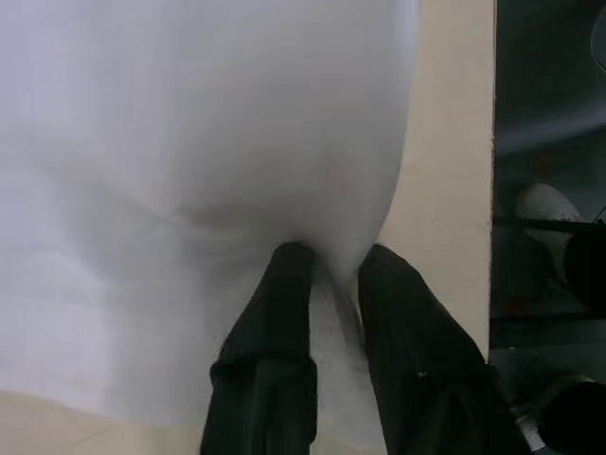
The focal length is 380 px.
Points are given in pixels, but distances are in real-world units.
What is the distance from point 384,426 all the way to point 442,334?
2.2 cm

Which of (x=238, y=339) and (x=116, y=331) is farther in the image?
(x=116, y=331)

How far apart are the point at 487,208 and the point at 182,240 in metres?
0.08

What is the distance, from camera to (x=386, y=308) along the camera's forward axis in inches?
2.71

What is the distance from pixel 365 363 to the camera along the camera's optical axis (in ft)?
0.28

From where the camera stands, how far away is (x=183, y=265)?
95mm

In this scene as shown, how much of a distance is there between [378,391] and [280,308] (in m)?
0.03

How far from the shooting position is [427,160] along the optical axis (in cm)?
9.6

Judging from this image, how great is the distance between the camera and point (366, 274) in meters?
0.08

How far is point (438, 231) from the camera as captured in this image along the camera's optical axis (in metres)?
0.10

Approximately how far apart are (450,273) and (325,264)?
0.121ft

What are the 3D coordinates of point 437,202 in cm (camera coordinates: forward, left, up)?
(9.7, -3.5, 0.7)

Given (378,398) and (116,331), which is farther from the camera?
(116,331)

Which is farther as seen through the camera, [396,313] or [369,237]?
[369,237]

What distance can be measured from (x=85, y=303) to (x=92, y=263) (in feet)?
0.04

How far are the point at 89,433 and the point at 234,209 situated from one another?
0.07 metres

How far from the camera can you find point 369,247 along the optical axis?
8.9cm

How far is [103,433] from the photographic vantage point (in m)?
0.10

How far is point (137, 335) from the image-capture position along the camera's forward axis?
98 mm

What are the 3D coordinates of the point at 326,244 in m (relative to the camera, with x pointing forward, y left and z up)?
(0.087, -0.005, -0.003)

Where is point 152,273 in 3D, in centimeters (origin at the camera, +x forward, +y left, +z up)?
(9.7, 3.9, -1.1)
